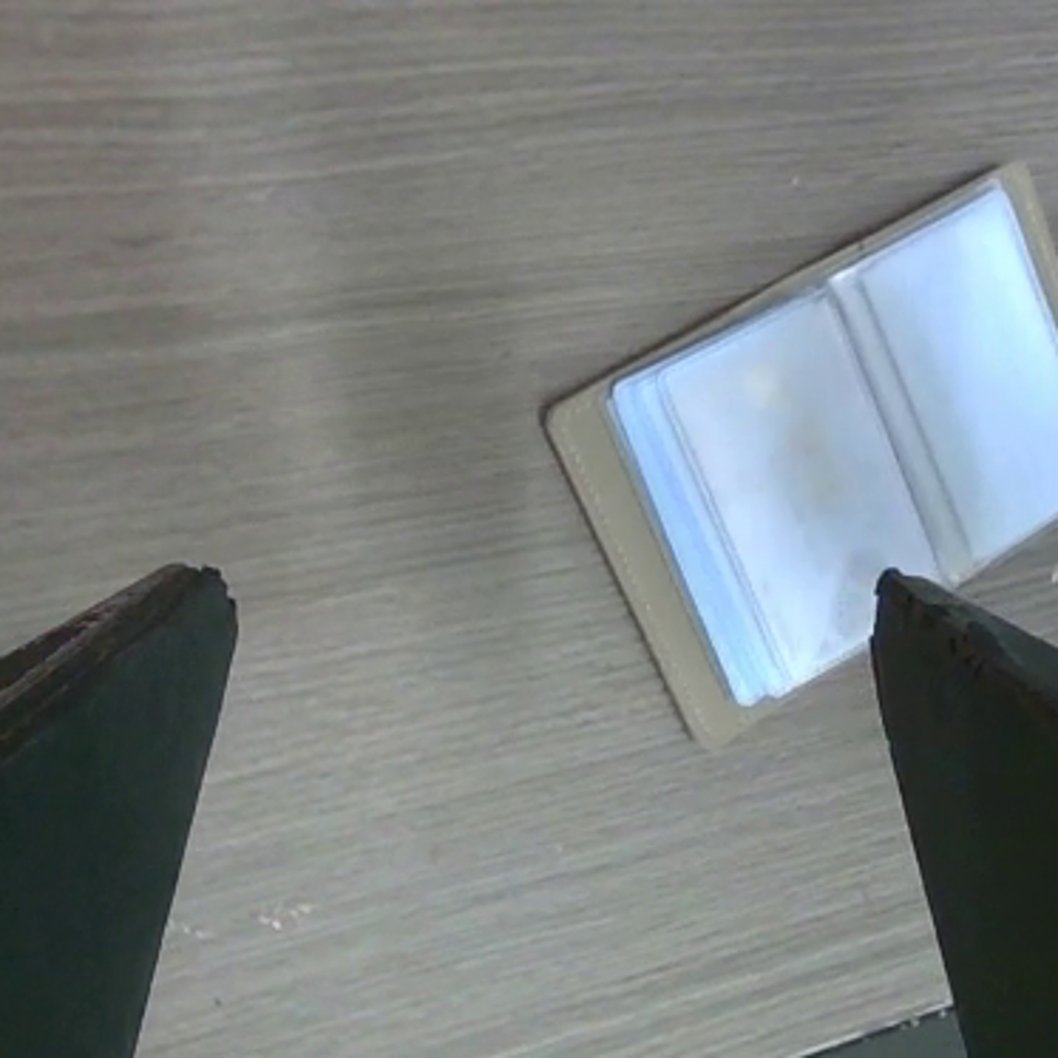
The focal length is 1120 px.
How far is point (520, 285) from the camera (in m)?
0.276
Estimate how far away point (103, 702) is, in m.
0.108
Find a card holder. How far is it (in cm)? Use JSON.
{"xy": [894, 409], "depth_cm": 30.3}
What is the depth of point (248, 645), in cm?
26.1
